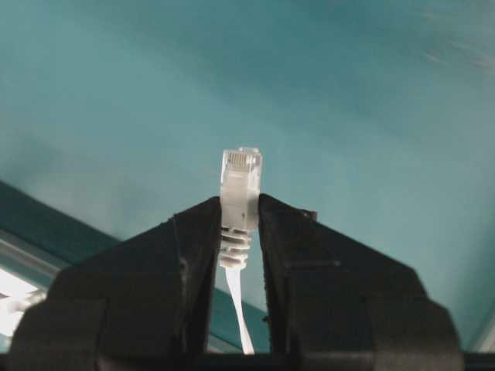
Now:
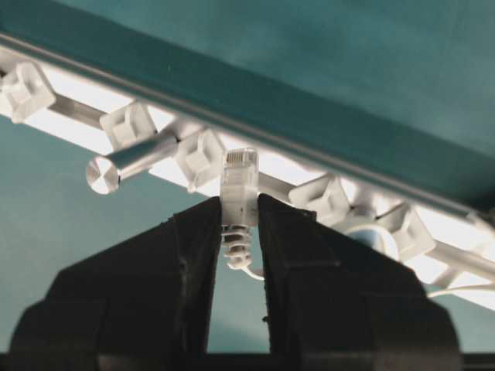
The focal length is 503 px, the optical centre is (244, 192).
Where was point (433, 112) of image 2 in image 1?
hidden
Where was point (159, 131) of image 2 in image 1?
hidden
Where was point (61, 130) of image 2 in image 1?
out of view
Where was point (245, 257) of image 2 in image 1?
moved
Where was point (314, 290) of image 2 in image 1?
on the gripper
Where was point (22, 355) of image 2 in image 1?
on the gripper
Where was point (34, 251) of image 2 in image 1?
out of view
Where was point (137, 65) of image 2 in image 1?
[43, 236]
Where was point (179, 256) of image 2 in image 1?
on the gripper
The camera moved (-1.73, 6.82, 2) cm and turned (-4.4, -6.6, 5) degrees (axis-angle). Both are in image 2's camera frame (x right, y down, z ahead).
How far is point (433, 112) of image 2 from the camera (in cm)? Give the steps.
Same point in image 1: hidden, so can't triangulate
Estimated depth ~ 20.5 cm
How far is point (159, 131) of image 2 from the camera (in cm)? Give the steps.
Same point in image 1: hidden, so can't triangulate
Estimated depth ~ 20.4 cm
